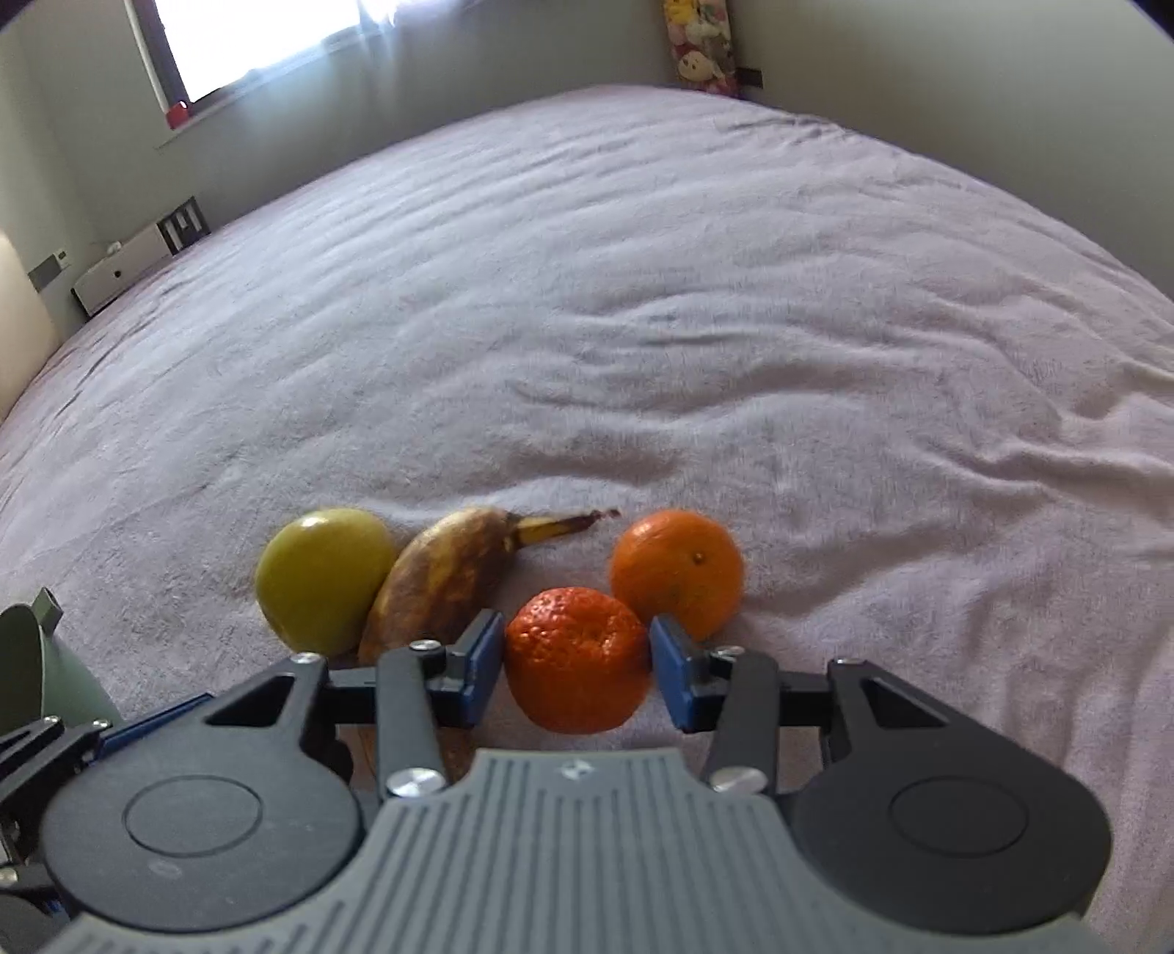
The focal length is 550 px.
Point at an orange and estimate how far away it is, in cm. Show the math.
Pixel: (577, 647)
Endpoints: (577, 587), (577, 734)
Span in pixels = 734 - 587 = 147 px
Real span ≈ 3.6 cm
Depth = focal length × real span / span in pixels = 550 × 3.6 / 147 = 13.5 cm
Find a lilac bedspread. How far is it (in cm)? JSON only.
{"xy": [792, 329], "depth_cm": 29.8}
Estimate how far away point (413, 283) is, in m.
0.46
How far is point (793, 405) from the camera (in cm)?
25.8
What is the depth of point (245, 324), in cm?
53.9
